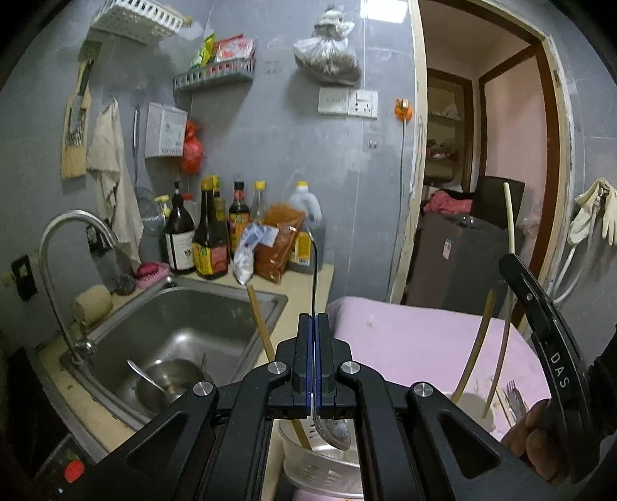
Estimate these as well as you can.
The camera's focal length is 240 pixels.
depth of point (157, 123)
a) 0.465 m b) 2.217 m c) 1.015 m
a
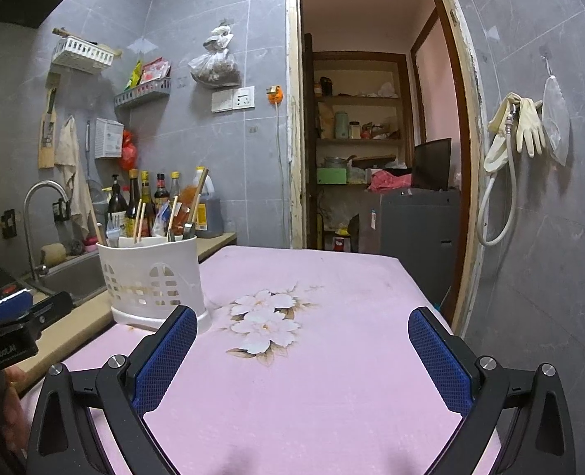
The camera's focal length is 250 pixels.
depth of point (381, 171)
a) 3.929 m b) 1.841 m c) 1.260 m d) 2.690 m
b
